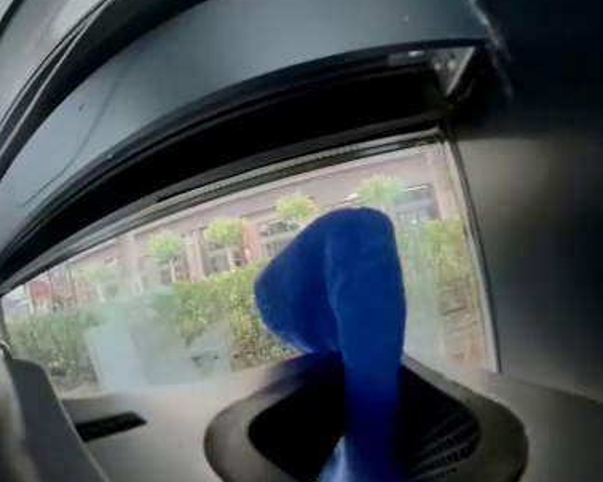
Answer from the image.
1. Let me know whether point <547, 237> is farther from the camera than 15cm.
No
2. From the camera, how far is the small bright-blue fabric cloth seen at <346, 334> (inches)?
It's about 3.5in away.
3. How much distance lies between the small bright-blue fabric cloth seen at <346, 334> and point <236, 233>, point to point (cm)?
Around 14.0cm.
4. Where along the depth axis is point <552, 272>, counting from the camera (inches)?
2.4in.
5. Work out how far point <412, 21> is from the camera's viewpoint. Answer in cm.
It's about 6.2cm away.
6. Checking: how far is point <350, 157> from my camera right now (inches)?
Looks like 6.0in.
